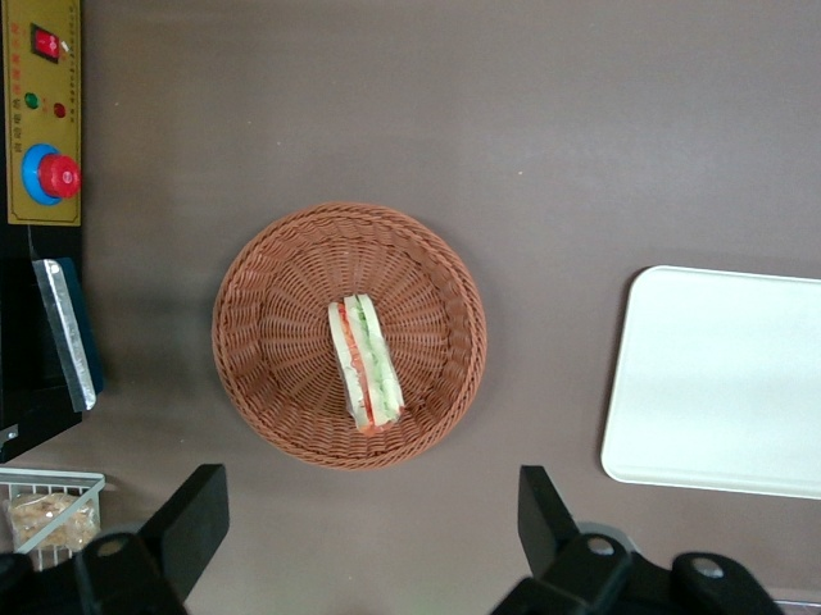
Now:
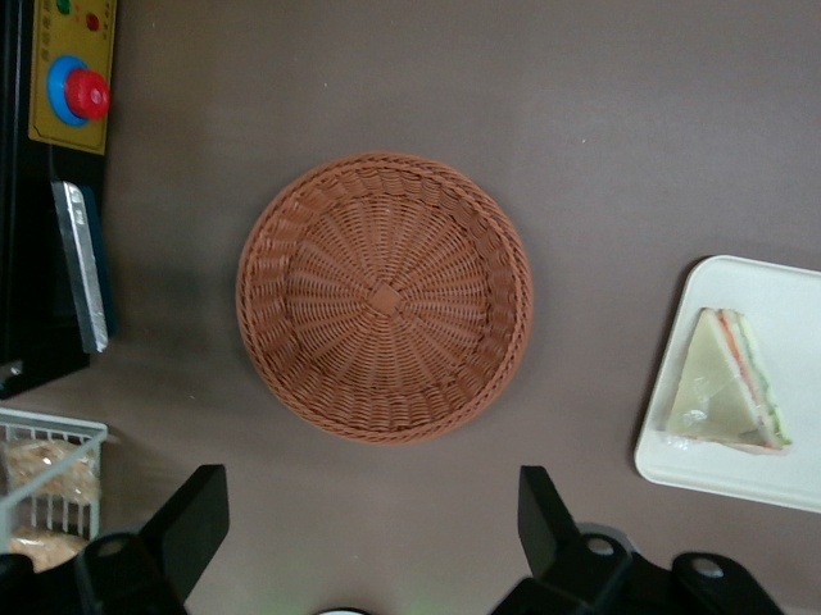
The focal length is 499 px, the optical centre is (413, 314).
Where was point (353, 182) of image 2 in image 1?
[311, 231]
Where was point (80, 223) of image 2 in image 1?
[61, 294]
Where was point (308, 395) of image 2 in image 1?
[288, 430]
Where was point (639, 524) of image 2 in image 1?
[614, 523]
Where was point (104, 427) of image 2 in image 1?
[101, 476]
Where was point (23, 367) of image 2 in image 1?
[19, 430]
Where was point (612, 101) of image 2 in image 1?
[542, 135]
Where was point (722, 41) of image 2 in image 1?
[635, 74]
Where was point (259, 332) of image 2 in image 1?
[237, 376]
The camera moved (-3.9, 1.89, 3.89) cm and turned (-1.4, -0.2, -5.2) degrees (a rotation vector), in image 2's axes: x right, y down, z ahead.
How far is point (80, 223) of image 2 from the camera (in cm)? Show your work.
Same point in image 1: (61, 294)
Lens distortion: small
Without the rotation = (61, 294) rotated by (1.4, 0.2, 5.2) degrees = (67, 250)
Disparity in y = 250 - 223 = 27 px
Pixels from centre = 250 - 314 = -64 px
Depth = (focal length · move down - pixels from centre · move ahead) / disparity = (499 · 1.89 - (-64) · 3.89) / 27 = (943.11 - (-248.96)) / 27 = 1192.07 / 27 = 44.2 cm
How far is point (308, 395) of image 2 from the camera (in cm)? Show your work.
Same point in image 1: (288, 430)
Lens distortion: small
Without the rotation = (288, 430) rotated by (1.4, 0.2, 5.2) degrees = (281, 406)
Disparity in x = 281 - 308 = -27 px
Pixels from centre = 281 - 413 = -132 px
Depth = (focal length · move right - pixels from centre · move ahead) / disparity = (499 · (-3.9) - (-132) · 3.89) / (-27) = (-1946.1 - (-513.48)) / (-27) = -1432.62 / (-27) = 53.1 cm
